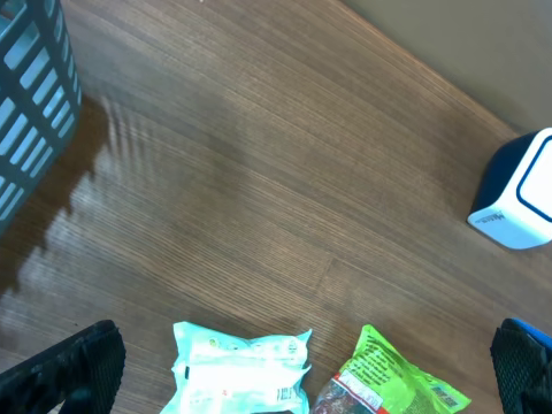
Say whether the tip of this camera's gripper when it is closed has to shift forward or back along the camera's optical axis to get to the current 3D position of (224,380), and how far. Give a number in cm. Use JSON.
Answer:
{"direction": "forward", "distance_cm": 21.9}

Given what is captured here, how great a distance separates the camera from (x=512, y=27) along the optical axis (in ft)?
1.218

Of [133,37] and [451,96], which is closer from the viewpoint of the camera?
[133,37]

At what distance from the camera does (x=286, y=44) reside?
0.420 metres

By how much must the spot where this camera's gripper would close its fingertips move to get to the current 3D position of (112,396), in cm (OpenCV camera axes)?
(-4.8, 1.3, 0.0)

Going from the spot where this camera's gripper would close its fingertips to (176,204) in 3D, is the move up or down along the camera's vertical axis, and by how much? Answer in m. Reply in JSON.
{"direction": "up", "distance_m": 0.037}

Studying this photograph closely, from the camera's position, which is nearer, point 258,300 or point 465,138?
point 258,300

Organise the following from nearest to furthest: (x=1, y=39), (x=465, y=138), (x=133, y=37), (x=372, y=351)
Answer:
(x=1, y=39) → (x=372, y=351) → (x=133, y=37) → (x=465, y=138)

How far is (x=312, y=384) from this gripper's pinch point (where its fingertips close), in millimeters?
302

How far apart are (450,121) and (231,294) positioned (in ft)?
1.115

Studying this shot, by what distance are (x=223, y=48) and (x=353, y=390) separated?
1.202 ft

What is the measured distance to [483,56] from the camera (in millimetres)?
418

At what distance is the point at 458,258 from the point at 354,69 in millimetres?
255

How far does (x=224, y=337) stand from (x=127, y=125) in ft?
0.706

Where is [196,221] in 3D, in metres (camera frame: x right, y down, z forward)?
(-0.075, 0.014, 0.364)

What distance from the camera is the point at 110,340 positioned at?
0.094 meters

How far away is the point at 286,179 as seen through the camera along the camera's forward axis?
1.288ft

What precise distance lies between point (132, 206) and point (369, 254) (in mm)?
242

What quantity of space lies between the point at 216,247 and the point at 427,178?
25.8 cm

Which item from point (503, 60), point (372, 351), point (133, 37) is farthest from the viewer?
point (503, 60)

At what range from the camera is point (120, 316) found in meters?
0.335

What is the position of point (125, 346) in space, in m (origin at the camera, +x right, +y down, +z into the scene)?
(-0.128, 0.120, 0.332)

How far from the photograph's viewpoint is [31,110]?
0.865 feet

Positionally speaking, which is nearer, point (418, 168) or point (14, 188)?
point (14, 188)

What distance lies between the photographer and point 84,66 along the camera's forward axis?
1.200ft

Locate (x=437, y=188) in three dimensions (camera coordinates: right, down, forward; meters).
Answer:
(0.195, -0.023, 0.434)

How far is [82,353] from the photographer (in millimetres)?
83
